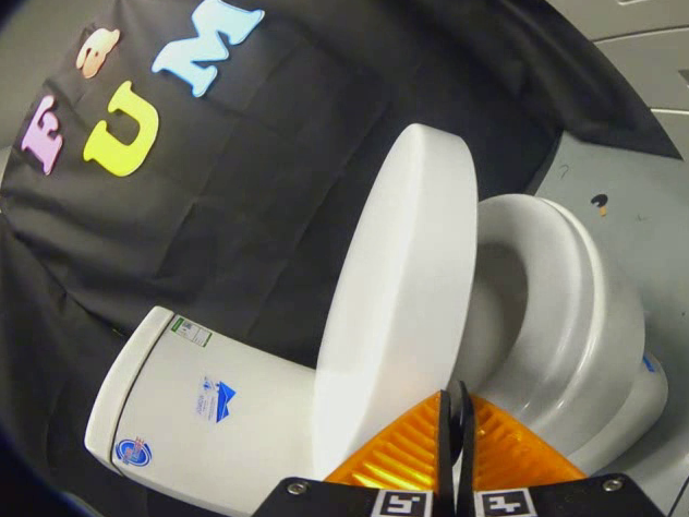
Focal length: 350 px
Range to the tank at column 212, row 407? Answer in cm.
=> I'd say 43.7 centimetres.
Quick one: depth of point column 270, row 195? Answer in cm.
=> It's roughly 123.4 centimetres from the lens.
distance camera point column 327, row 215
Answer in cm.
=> 125.3 centimetres or so.
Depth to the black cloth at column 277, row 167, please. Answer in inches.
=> That's 47.2 inches.
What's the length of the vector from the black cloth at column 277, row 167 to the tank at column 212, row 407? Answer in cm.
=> That's roughly 96.7 centimetres.
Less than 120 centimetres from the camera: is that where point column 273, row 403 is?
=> yes
